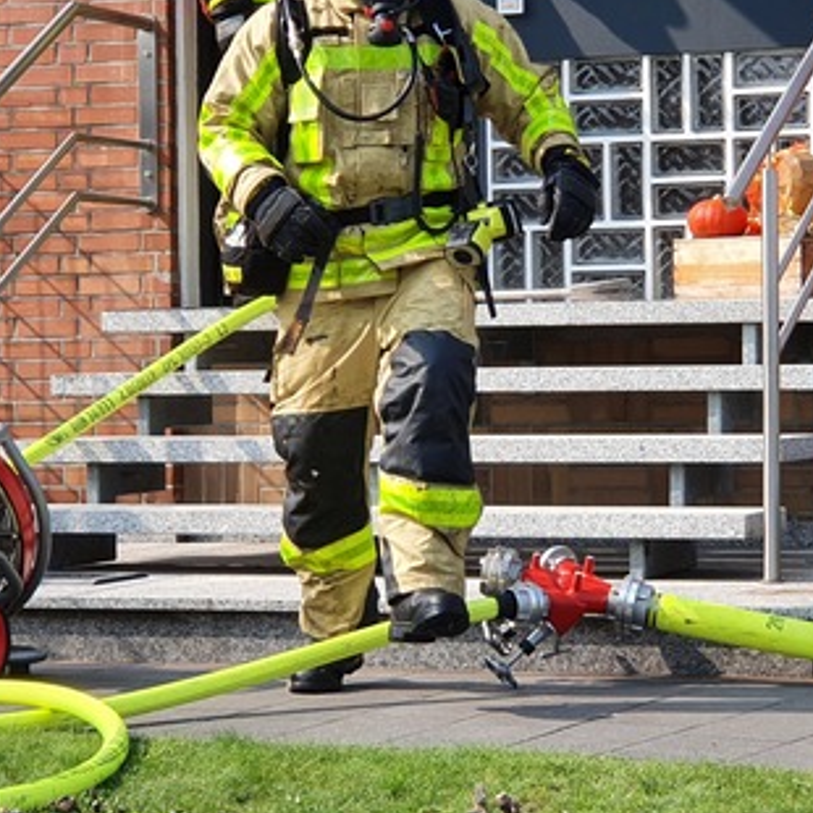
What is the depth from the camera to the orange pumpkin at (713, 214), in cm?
957.0
